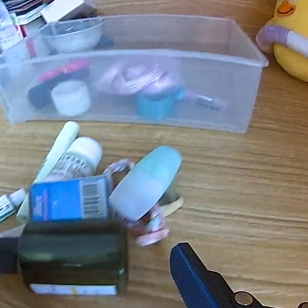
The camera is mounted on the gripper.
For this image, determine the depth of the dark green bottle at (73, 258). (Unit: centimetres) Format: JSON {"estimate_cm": 10.7}
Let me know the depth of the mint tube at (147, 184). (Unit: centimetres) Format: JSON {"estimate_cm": 14.9}
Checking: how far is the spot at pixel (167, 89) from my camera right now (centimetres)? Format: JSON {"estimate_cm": 21.3}
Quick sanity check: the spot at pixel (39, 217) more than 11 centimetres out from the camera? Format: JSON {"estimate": true}
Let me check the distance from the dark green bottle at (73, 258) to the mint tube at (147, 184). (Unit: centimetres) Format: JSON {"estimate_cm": 6.1}
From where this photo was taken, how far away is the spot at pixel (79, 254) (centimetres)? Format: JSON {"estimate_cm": 10.8}
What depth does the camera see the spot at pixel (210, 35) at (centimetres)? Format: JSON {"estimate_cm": 31.4}
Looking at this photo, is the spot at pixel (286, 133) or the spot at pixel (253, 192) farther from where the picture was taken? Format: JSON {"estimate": "spot at pixel (286, 133)"}
